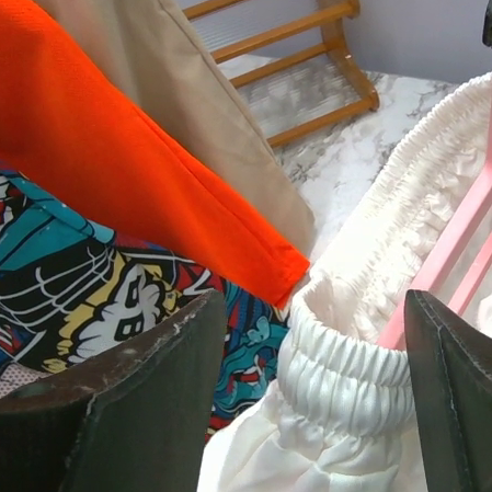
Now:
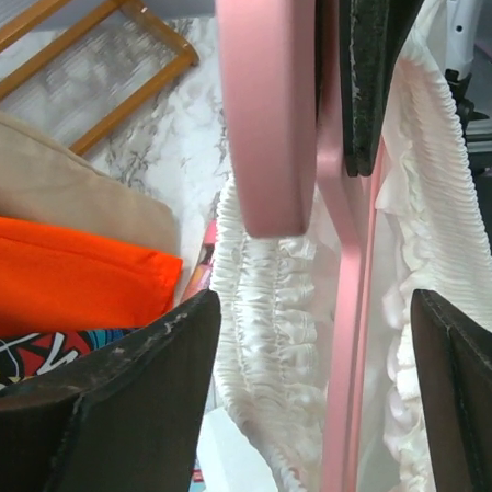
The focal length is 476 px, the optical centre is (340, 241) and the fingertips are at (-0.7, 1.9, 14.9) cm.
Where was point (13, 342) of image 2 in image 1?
[178, 258]
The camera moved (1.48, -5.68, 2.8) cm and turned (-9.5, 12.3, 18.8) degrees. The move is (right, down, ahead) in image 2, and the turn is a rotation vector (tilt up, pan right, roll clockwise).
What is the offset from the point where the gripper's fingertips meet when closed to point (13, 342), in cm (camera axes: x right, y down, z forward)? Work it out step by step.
In image 1: (178, 258)
Lens distortion: small
Without the rotation = (178, 258) rotated by (9.5, -12.3, -18.8) degrees = (58, 252)
Shift in y = 252 - 342 = -90 px
Pixels from centre = 252 - 241 = 11 px
Depth = (focal length × move down - pixels from centre × move ahead) / shift = (476 × (-5.68) - 11 × 2.8) / (-90) = (-2703.68 - 30.8) / (-90) = -2734.48 / (-90) = 30.4 cm
Right of the camera ≈ -21.2 cm
Down from the camera ≈ 6.5 cm
From the fingertips = (right, down, depth) - fingertips = (-21.2, 6.5, 30.4) - (-0.7, 1.9, 14.9) = (-20.5, 4.6, 15.5) cm
Would the fingertips close on that exact spot? no
